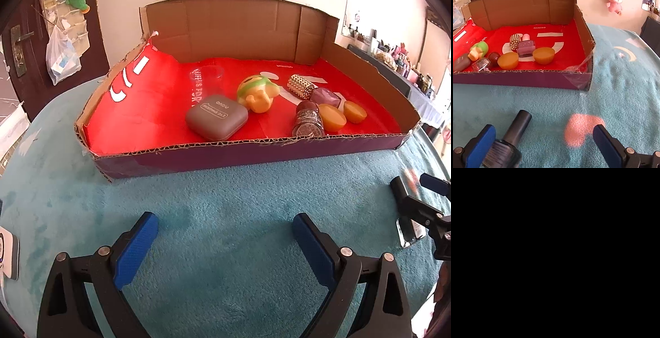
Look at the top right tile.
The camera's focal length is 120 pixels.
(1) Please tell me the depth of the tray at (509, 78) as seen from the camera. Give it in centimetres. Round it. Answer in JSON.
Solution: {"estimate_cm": 14}
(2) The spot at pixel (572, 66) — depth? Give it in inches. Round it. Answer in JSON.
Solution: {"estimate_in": 7}
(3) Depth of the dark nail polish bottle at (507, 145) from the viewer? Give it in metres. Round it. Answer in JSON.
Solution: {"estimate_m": 0.09}
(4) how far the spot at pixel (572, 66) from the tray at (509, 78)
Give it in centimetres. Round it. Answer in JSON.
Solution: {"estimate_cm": 10}
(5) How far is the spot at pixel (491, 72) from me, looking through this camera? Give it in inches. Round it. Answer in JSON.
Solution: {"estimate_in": 5}
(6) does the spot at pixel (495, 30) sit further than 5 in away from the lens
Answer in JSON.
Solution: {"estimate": true}
